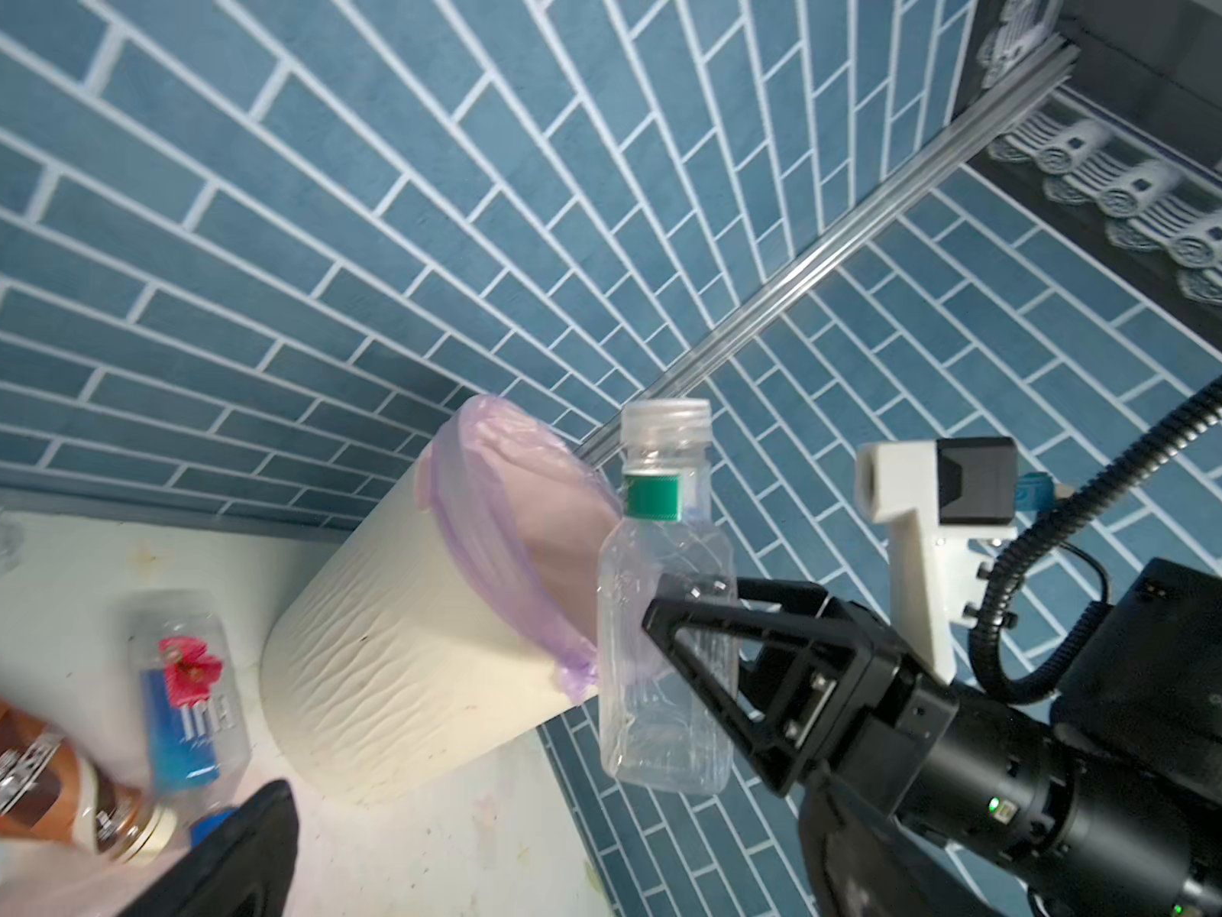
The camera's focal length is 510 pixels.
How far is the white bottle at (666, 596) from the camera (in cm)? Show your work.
Real span ≈ 5.8 cm
Edge pixels: (598, 596), (735, 596)
Span in the image = 735 − 598 = 137 px
Depth = focal length × real span / span in the image = 510 × 5.8 / 137 = 21.6 cm
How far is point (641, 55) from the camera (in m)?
0.377
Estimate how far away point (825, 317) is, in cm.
67.9
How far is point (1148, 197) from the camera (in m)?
0.528
